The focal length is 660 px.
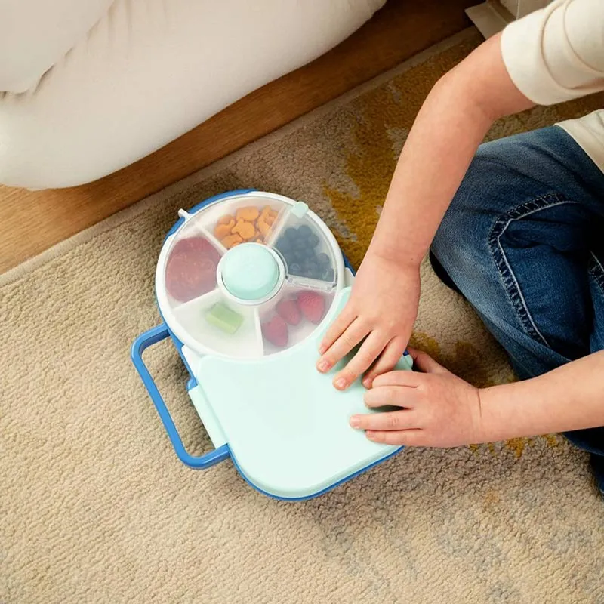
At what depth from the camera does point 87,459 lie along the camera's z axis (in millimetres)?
740

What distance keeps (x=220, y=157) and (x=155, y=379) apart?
0.95 feet

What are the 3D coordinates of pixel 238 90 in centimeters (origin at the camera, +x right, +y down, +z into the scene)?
(-7, -23, 73)

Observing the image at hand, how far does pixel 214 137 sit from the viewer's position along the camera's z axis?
84 centimetres

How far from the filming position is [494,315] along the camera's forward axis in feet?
2.31

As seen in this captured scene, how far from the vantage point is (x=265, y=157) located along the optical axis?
33.1 inches

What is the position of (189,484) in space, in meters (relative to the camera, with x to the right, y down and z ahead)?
(-0.13, 0.20, 0.74)

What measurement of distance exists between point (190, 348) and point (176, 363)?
3.6 inches

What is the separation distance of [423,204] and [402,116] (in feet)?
1.01

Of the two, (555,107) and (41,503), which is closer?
(41,503)

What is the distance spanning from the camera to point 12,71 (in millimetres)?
564

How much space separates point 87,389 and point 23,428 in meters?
0.08

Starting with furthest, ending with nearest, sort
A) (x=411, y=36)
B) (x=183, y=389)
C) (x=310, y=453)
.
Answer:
(x=411, y=36)
(x=183, y=389)
(x=310, y=453)

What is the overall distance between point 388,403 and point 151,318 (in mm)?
310

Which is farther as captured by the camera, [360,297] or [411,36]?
[411,36]

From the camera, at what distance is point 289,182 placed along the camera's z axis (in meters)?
0.84

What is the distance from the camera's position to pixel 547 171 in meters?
0.71

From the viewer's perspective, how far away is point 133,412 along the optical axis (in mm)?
755

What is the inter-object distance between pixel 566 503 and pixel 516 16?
601mm

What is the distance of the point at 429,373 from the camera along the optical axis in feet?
2.21

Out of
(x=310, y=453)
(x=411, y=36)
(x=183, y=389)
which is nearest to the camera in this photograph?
(x=310, y=453)

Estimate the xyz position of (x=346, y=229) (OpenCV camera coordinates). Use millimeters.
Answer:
(55, -90, 826)

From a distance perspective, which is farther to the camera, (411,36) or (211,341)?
(411,36)
